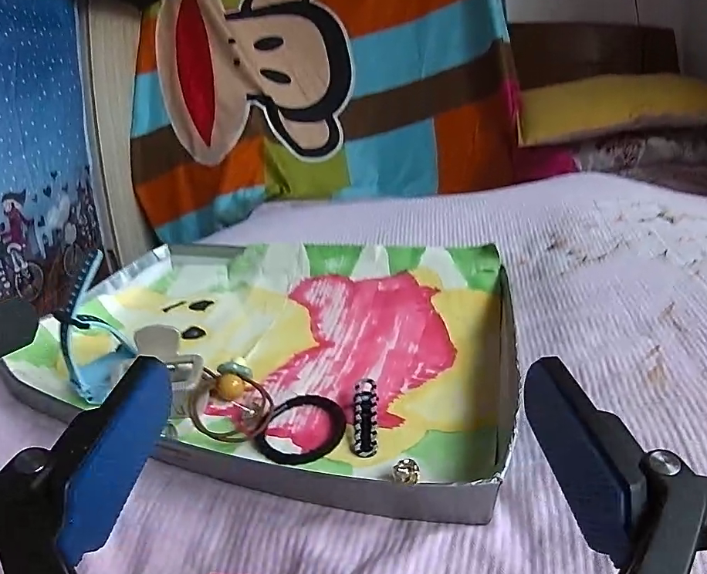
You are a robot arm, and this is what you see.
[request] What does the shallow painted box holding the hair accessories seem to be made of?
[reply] It seems to be made of cardboard.
[request] how far away is the spot at x=345, y=456 from the camera in this shot
(Unit: centimetres) Roughly is fine. Answer in a sentence.
[reply] The spot at x=345, y=456 appears at a camera distance of 26 centimetres.
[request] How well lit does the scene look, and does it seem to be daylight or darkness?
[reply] Fairly well lit, like daylight
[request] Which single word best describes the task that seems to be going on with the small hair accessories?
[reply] Sorting
[request] Now determine: the spot at x=40, y=164 or the bed at x=688, y=330, which is farther from the camera? Answer in a sentence.
[reply] Of the spot at x=40, y=164 and the bed at x=688, y=330, the more remote from the camera is the spot at x=40, y=164.
[request] Identify the one closer to the camera: the tray at x=340, y=492 or the spot at x=157, y=68. Answer in a sentence.
[reply] Measured from the camera, the closer of the tray at x=340, y=492 and the spot at x=157, y=68 is the tray at x=340, y=492.
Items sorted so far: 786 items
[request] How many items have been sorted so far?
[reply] So far, 786 items have been sorted.
[request] How far is the spot at x=483, y=172 from where the picture was taken? (Unit: centimetres) Roughly is fine. Answer in a sentence.
[reply] Along the camera's viewing axis, the spot at x=483, y=172 is 132 centimetres out.
